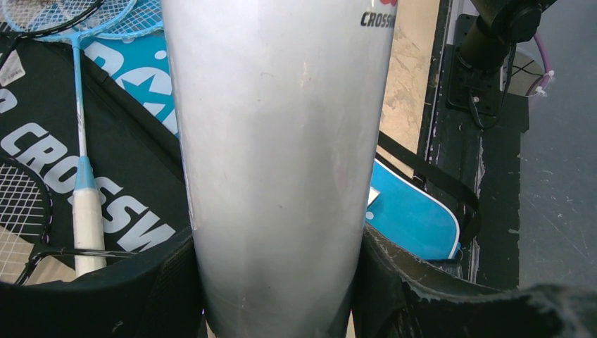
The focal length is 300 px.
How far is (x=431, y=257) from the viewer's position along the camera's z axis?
31.8 cm

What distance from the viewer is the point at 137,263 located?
0.085 metres

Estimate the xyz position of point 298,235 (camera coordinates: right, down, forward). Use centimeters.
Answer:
(-0.1, 1.7, 7.9)

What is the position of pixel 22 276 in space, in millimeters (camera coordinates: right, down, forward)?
(-276, 103, 295)

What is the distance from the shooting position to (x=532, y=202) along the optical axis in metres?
0.360

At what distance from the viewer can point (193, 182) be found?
0.269ft

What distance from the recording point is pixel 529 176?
1.229 feet

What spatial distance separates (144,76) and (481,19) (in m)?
0.469

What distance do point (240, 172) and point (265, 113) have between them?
0.016 metres

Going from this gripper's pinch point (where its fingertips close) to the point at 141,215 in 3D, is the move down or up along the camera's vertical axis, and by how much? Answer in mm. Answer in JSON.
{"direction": "down", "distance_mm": 25}

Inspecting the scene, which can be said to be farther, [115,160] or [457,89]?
[457,89]

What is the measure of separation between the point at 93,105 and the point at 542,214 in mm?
581

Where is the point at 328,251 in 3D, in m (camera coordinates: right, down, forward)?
(0.007, 0.022, 0.085)

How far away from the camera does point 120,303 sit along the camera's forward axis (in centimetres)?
6.3

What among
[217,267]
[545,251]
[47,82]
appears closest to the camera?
[217,267]

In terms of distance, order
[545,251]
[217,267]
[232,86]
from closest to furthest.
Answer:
[232,86] → [217,267] → [545,251]

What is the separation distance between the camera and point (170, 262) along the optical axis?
88 millimetres

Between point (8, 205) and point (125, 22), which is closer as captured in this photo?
point (8, 205)

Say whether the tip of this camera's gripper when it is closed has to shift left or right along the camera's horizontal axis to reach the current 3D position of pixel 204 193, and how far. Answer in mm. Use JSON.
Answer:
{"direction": "left", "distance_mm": 18}

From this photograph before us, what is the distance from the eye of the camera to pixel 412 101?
0.435 meters

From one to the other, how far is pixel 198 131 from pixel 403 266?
6.7 cm

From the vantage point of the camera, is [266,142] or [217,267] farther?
[217,267]

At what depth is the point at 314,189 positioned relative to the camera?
0.074 meters

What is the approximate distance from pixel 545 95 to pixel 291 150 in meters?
0.517

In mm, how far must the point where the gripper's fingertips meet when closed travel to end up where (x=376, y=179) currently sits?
237

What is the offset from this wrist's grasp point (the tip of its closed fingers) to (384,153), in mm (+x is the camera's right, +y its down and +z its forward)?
(114, -49, 247)

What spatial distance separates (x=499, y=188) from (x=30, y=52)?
0.666m
